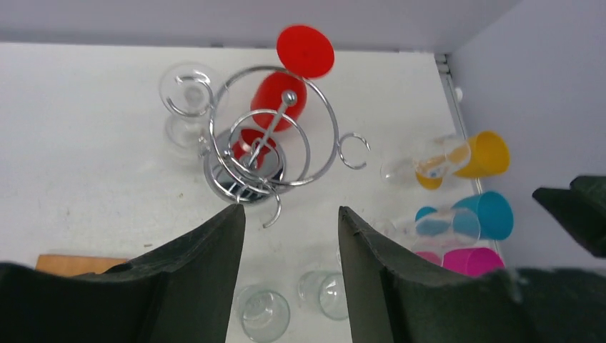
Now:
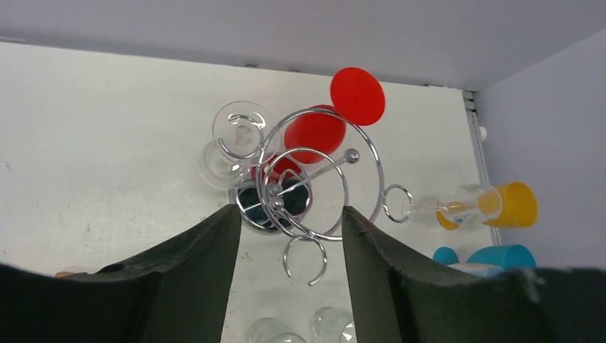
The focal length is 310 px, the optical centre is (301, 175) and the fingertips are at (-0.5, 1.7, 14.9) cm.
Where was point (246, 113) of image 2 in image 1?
[192, 74]
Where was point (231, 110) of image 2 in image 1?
[177, 73]
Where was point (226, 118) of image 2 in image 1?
[173, 81]
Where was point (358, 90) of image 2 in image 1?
[305, 46]
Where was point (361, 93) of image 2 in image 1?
[309, 48]
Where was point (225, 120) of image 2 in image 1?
[172, 83]
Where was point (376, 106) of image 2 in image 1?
[325, 60]
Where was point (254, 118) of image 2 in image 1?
[201, 78]
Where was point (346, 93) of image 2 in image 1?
[293, 49]
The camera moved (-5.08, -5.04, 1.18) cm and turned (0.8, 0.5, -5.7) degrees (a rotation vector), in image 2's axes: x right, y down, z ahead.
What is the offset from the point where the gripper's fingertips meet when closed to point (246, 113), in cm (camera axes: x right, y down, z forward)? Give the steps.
In image 1: (192, 74)
Lens distortion: small
Without the rotation = (192, 74) rotated by (-0.8, -0.5, 5.7) degrees = (200, 68)
Parallax in x = 200 - 246 = -46 px
Pixels from centre = 200 - 301 = -101 px
Depth = (focal length * move right - pixels from centre * move ahead) / parallax = (310 * (-5.08) - (-101) * 1.18) / (-46) = (-1574.8 - (-119.18)) / (-46) = -1455.62 / (-46) = 31.6 cm
Right of the camera = (x - centre x) * depth / focal length = (246 - 301) * 31.6 / 310 = -5.6 cm
Down from the camera = (y - centre y) * depth / focal length = (113 - 175) * 31.6 / 310 = -6.3 cm
Offset = (right, down, depth) - fingertips = (-5.6, -6.3, 31.6) - (-0.5, 1.7, 14.9) = (-5.1, -8.0, 16.7) cm
Would the fingertips close on that exact spot? no
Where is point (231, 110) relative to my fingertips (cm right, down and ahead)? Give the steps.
In image 1: (177, 73)
Lens distortion: small
Without the rotation = (177, 73) rotated by (-0.8, -0.5, 5.7) degrees = (185, 66)
Parallax in x = 185 - 231 = -46 px
Pixels from centre = 185 - 301 = -116 px
Depth = (focal length * move right - pixels from centre * move ahead) / parallax = (310 * (-5.08) - (-116) * 1.18) / (-46) = (-1574.8 - (-136.88)) / (-46) = -1437.92 / (-46) = 31.3 cm
Right of the camera = (x - centre x) * depth / focal length = (231 - 301) * 31.3 / 310 = -7.1 cm
Down from the camera = (y - centre y) * depth / focal length = (110 - 175) * 31.3 / 310 = -6.6 cm
Offset = (right, down, depth) - fingertips = (-7.1, -6.6, 31.3) - (-0.5, 1.7, 14.9) = (-6.6, -8.3, 16.4) cm
Would the fingertips close on that exact spot? no
